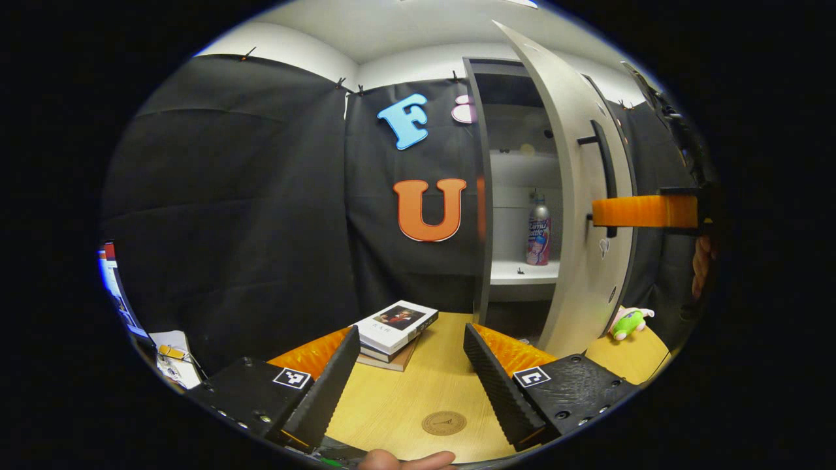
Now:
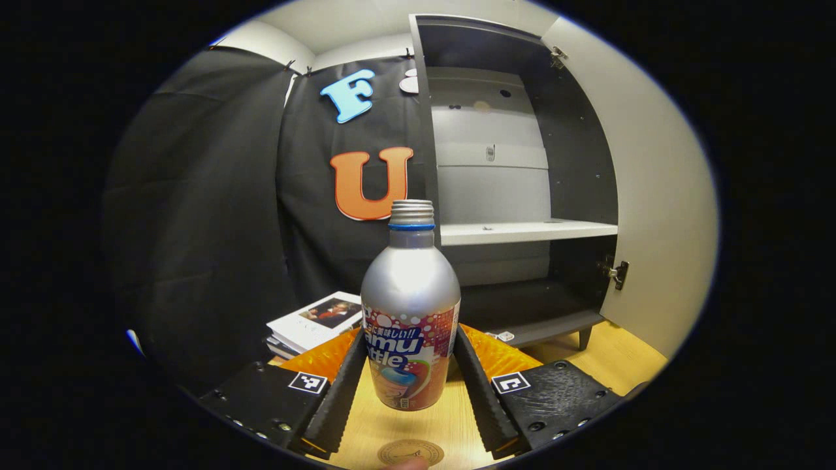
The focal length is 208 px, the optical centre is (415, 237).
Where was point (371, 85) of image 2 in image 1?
[425, 111]
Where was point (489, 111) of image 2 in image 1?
[534, 155]
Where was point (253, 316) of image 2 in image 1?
[323, 319]
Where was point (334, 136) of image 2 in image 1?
[395, 161]
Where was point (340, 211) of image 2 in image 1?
[402, 232]
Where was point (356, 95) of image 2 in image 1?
[412, 122]
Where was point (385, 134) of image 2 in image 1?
[441, 163]
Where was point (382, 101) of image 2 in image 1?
[436, 130]
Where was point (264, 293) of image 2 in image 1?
[330, 296]
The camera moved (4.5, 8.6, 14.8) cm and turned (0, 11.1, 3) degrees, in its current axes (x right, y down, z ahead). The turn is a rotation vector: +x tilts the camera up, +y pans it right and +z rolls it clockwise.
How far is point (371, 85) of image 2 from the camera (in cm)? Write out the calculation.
In image 1: (425, 111)
Lens distortion: too large to triangulate
Estimated depth ≈ 66.6 cm
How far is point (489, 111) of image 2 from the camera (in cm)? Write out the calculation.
In image 1: (534, 155)
Lens distortion: too large to triangulate
Estimated depth ≈ 47.6 cm
